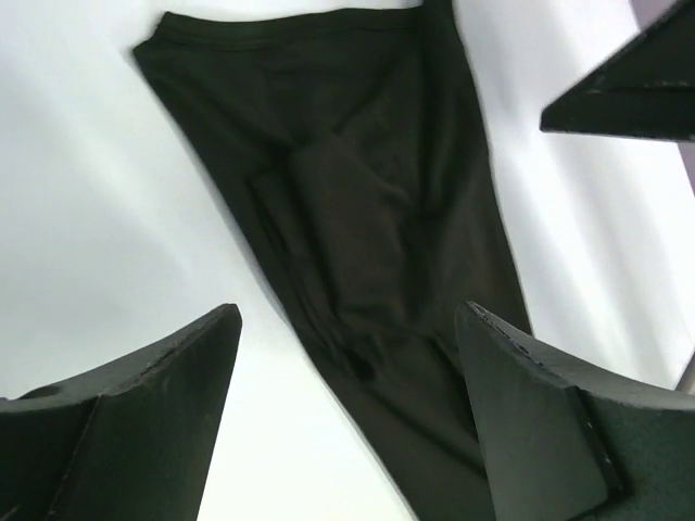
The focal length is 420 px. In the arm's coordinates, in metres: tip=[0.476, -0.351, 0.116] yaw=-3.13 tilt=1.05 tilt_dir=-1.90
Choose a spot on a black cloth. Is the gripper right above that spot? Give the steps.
Black cloth: pixel (331, 124)
Where the gripper would land: (260, 305)
Error right in the image ≈ 0.041 m
Error up in the image ≈ 0.107 m
Image right, in the arm's axes = (cos(yaw), sin(yaw)) = (cos(-3.13), sin(-3.13)) = (-1.000, -0.012)
Image up, in the arm's axes = (-sin(yaw), cos(yaw)) = (0.012, -1.000)
Move = error right × image right + error up × image up = 0.041 × (-1.000, -0.012) + 0.107 × (0.012, -1.000) = (-0.040, -0.107) m
Target = tip + move = (0.476, -0.351) + (-0.040, -0.107) = (0.436, -0.458) m
Distance to move = √((-0.040)² + (-0.107)²) = 0.114 m
Lined up (within 0.02 m)? 0.114 ≥ 0.02, so no
